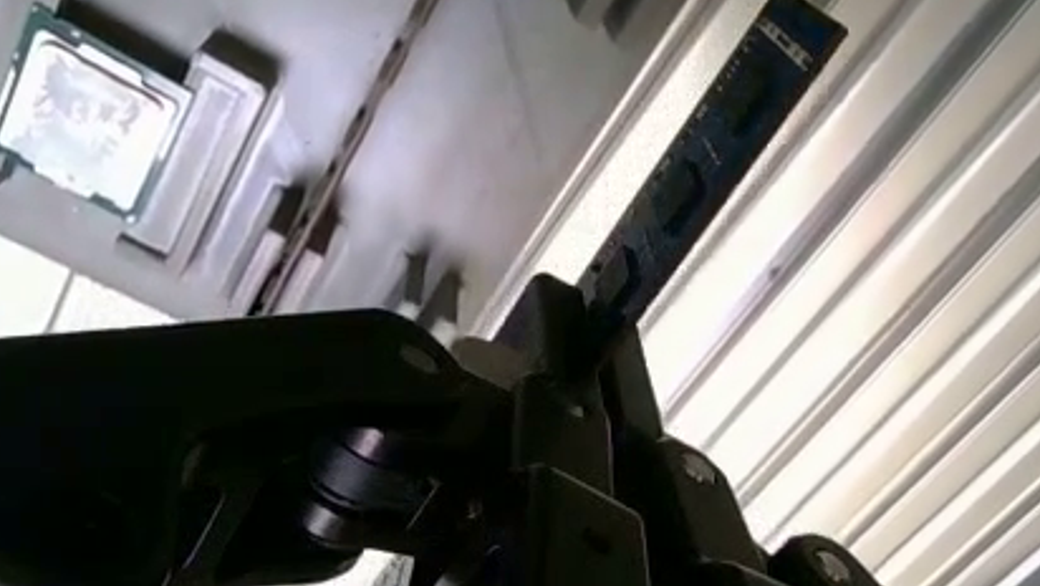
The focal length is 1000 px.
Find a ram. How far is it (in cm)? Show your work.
Pixel: (715, 160)
Edges: (591, 318), (814, 6)
Size in pixels = √((814 − 591)² + (318 − 6)²) = 384 px
True size ≈ 5.2 cm
Depth = focal length × true size ÷ size in pixels = 1000 × 5.2 ÷ 384 = 13.5 cm
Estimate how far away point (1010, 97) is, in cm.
24.6
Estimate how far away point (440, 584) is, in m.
0.108
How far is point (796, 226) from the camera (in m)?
0.263
